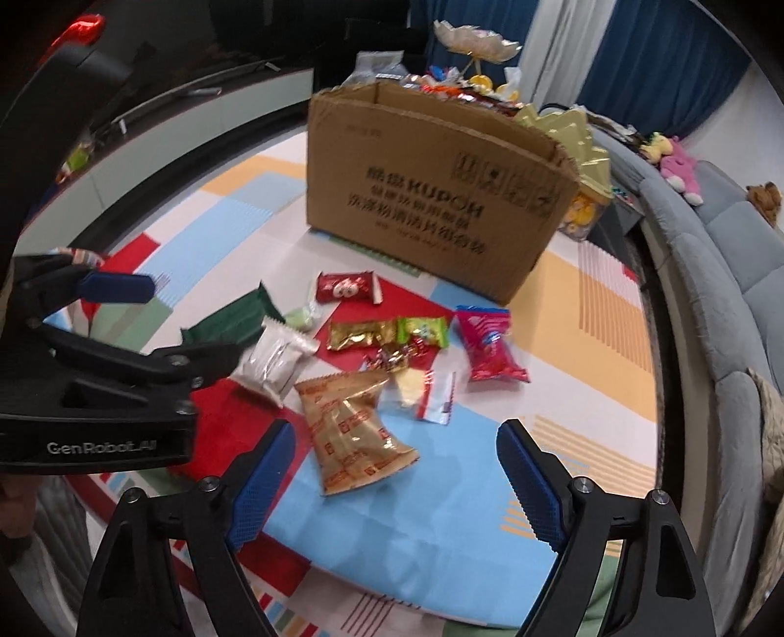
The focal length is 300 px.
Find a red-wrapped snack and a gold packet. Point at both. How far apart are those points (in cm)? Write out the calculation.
Red-wrapped snack: at (357, 286), depth ≈ 25.5 cm
Gold packet: at (355, 450), depth ≈ 17.0 cm
Difference across the image ≈ 11.1 cm
Depth difference = 25.5 - 17.0 = 8.5 cm
Total distance = sqrt(difference across the image^2 + depth difference^2) = sqrt(11.1^2 + 8.5^2) = 14.0 cm
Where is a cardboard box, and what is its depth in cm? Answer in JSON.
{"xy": [453, 188], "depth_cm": 21.1}
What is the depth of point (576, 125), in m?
0.29
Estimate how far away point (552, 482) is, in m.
0.07
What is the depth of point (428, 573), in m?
0.16
